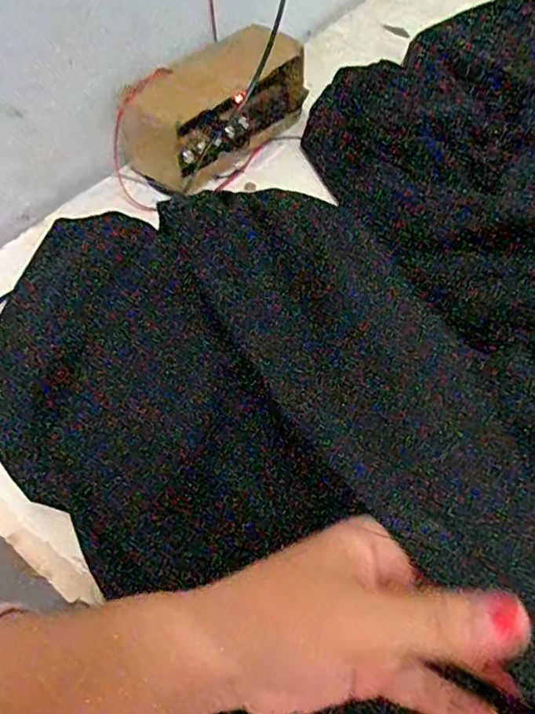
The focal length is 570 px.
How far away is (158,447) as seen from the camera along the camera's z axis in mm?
374

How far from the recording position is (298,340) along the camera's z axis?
0.401 meters

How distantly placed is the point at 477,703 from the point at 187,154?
46.2 cm

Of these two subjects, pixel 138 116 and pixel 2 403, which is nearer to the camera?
pixel 2 403

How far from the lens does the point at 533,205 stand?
17.83 inches

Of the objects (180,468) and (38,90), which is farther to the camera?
(38,90)

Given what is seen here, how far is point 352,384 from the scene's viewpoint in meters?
0.403

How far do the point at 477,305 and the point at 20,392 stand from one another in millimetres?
323

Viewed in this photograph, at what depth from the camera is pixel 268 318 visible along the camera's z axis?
39.7 cm

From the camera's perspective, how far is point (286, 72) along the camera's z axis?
53.8cm

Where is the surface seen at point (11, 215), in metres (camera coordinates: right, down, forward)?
(-0.224, -0.124, 0.496)

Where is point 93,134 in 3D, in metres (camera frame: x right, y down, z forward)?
(-0.159, -0.203, 0.518)

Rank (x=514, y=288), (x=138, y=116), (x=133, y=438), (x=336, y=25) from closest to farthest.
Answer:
(x=133, y=438) < (x=514, y=288) < (x=138, y=116) < (x=336, y=25)

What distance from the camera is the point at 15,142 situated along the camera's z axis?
0.451 meters

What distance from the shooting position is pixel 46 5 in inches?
15.68

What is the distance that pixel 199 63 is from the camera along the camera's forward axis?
1.673 feet

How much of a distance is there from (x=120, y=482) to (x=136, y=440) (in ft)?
0.093

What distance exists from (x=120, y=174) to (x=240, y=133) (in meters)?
0.120

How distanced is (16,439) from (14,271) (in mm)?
163

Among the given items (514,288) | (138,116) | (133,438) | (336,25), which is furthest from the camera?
(336,25)

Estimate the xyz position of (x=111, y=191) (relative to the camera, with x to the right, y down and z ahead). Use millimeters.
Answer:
(-144, -154, 525)

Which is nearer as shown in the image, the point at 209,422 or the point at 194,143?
the point at 209,422

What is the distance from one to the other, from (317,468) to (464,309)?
0.156 metres
